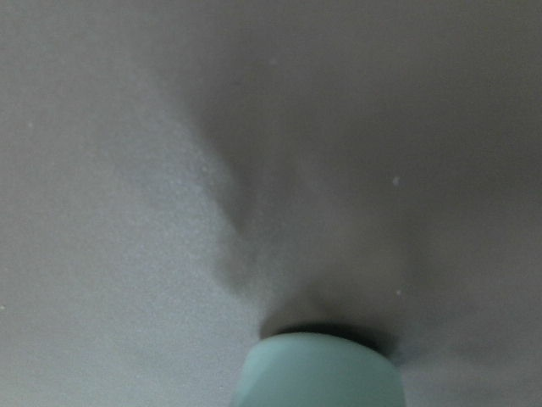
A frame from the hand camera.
So is pixel 167,215 further from the camera than 0.24 m, would you say? (yes/no)
Answer: No
Find the distance between pixel 357,64 and the camera.
Answer: ~0.071 m
Which has the lower depth value, pixel 402,356 or pixel 218,17?
Answer: Pixel 218,17
i need the depth for pixel 397,347
Answer: ~0.143 m
